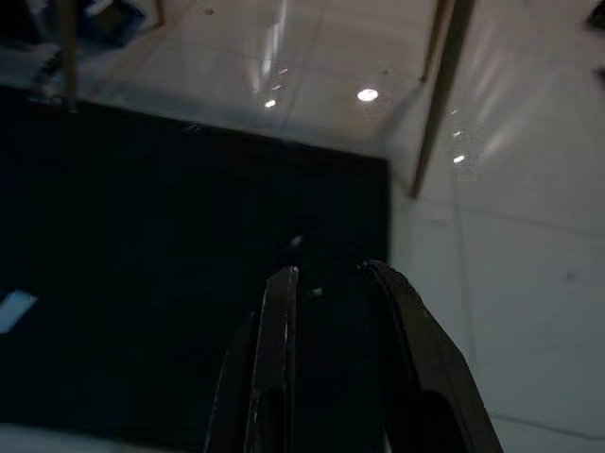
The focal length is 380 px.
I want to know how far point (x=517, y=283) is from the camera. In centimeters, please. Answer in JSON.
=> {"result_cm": 94.4}
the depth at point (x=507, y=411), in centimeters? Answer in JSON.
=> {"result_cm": 77.5}
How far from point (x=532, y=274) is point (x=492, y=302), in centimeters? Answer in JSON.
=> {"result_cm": 15.3}
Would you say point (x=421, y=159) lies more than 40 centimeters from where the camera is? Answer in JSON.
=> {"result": true}
